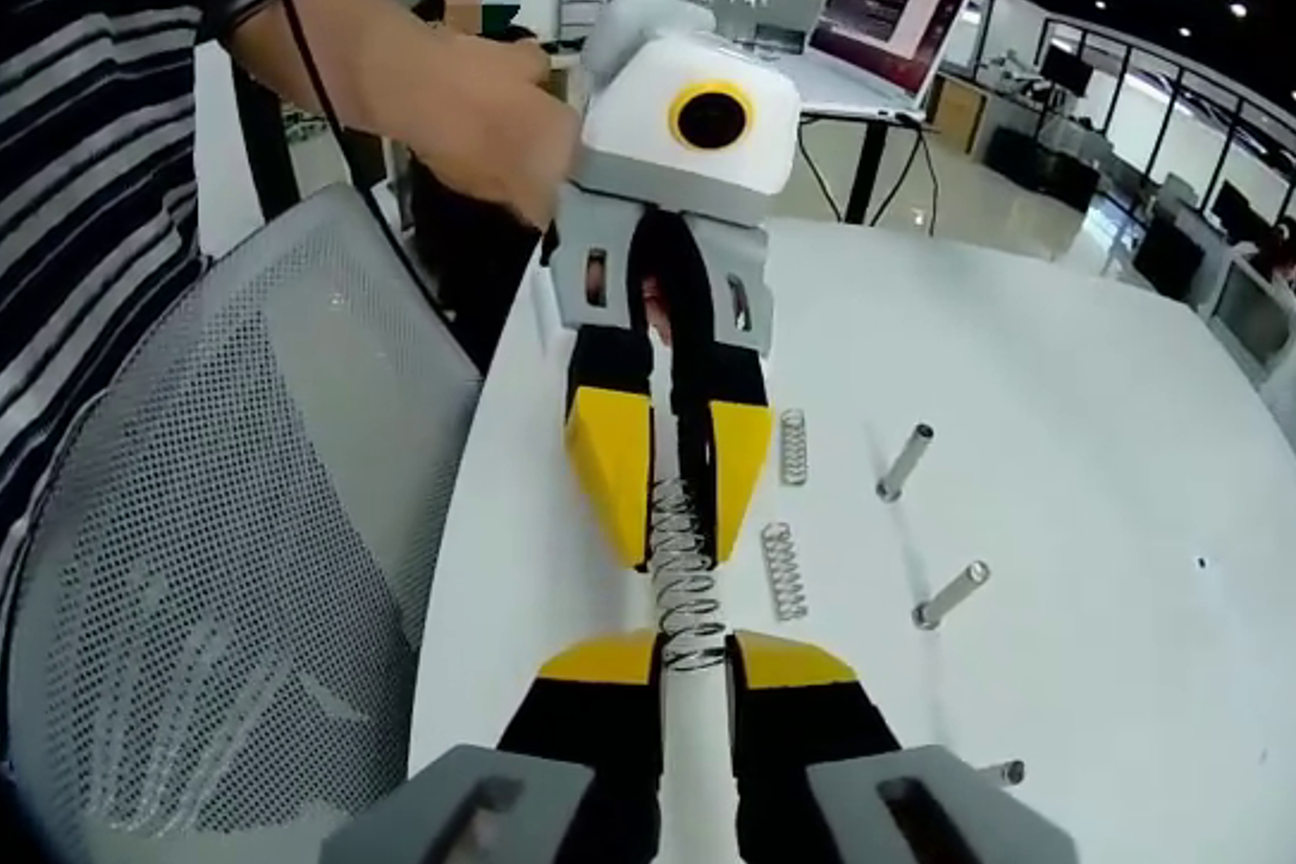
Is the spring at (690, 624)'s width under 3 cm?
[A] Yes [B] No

A

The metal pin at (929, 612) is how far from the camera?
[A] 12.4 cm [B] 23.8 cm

B

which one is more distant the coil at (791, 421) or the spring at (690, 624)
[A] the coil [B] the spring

A

